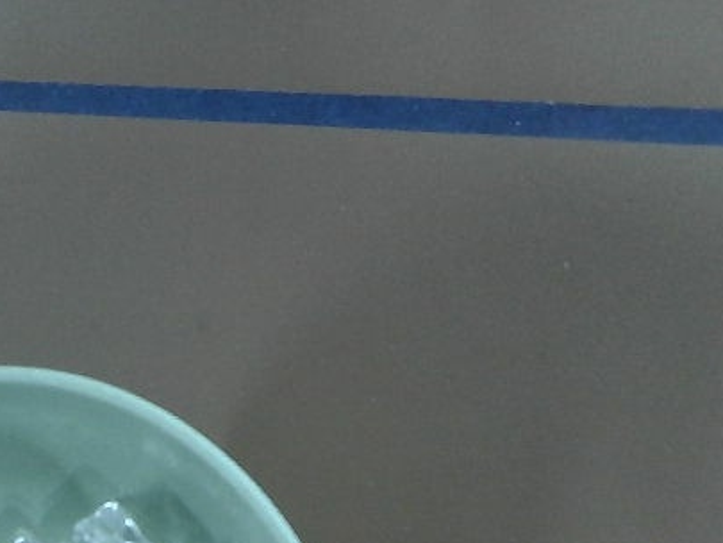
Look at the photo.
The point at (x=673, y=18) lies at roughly 234 mm from the camera.
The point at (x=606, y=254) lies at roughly 230 mm from the camera.
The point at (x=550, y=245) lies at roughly 232 mm from the camera.
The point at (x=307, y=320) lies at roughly 239 mm from the camera.
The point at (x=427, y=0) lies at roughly 244 mm from the camera.
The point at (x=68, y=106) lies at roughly 257 mm from the camera.
